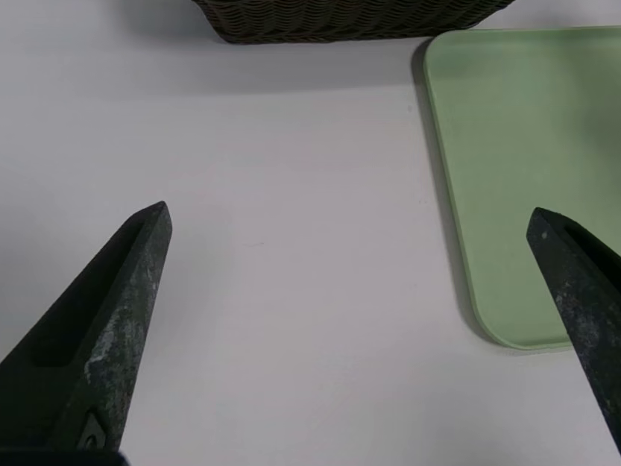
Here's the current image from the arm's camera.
the light green tray located at column 580, row 149 camera distance (inches) ... 15.6
pixel column 212, row 332 camera distance (inches) ... 13.0
pixel column 132, row 364 camera distance (inches) ... 3.7
